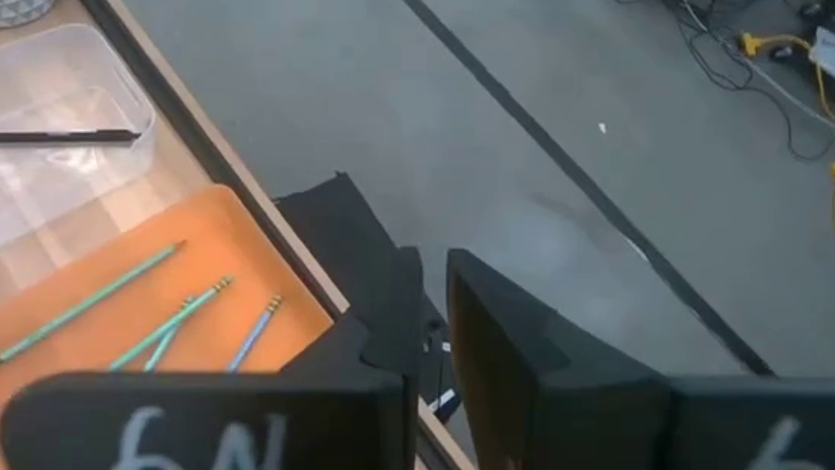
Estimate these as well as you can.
Determine whether the orange tray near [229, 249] is within 20 centimeters of the end-effector fingertips. Write 1 for yes and 0 for no.
Answer: 0
Under 50 centimeters from my fingertips to the teal pencil near [130, 275]? Write 1 for yes and 0 for no.
Answer: 1
